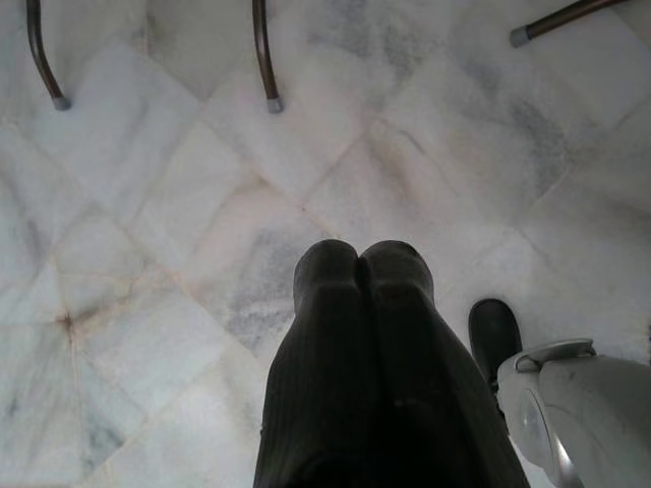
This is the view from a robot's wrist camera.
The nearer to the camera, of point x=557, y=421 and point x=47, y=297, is point x=557, y=421.
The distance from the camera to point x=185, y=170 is 730mm.
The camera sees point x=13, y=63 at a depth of 862mm.
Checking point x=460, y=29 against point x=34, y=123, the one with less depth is point x=460, y=29.
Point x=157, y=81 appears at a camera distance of 762mm.
